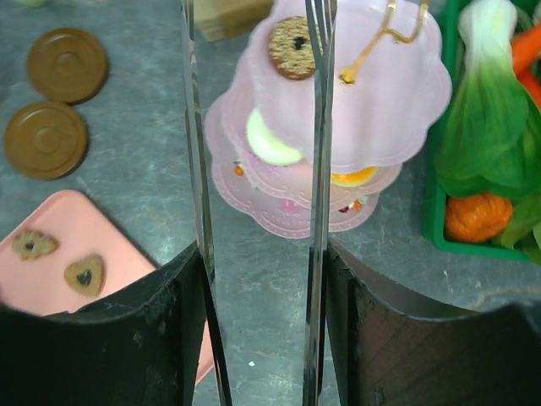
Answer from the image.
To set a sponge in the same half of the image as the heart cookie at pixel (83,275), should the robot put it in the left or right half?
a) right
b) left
b
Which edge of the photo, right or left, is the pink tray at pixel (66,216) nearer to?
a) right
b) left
b
